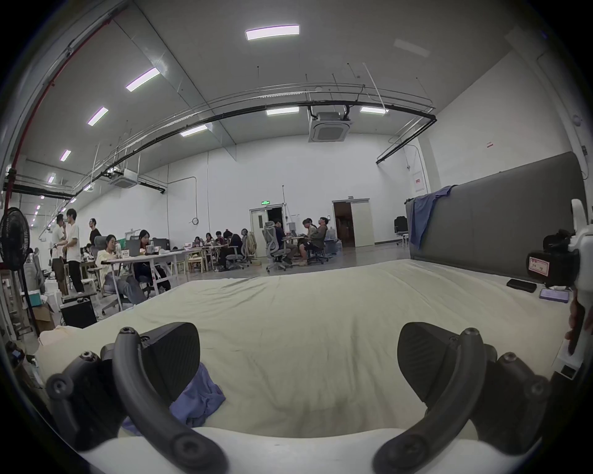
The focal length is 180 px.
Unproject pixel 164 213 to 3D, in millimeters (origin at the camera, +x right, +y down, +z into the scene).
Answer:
(-6683, -1241, 7224)

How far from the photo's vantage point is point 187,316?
0.63 m

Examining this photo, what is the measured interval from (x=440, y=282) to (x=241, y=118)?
7164 millimetres

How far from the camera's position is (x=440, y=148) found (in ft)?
17.04

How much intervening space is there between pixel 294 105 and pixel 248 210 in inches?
190.24

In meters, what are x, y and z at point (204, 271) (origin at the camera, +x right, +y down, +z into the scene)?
(-2.803, 1.039, 4.828)

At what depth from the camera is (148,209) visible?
23.608 feet

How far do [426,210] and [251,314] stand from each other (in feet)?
4.32

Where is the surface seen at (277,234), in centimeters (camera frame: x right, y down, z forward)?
(-46.4, -6.2, 414.6)

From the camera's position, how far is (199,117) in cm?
401.8

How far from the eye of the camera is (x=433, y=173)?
589.6 cm

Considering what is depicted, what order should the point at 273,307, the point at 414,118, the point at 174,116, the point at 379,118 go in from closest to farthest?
the point at 273,307 → the point at 174,116 → the point at 414,118 → the point at 379,118

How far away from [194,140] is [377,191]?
329.40 inches

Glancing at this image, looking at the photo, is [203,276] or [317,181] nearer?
[203,276]

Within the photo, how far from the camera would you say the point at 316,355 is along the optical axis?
38.6 centimetres

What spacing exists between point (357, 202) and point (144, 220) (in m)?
10.94

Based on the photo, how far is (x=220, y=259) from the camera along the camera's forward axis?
4.73 meters

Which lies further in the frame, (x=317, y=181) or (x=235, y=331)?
(x=317, y=181)

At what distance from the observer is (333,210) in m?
7.30

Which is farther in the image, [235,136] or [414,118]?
[235,136]

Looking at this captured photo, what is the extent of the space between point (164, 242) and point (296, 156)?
6.49 m

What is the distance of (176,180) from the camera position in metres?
7.20

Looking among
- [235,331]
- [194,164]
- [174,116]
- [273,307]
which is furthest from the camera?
[194,164]
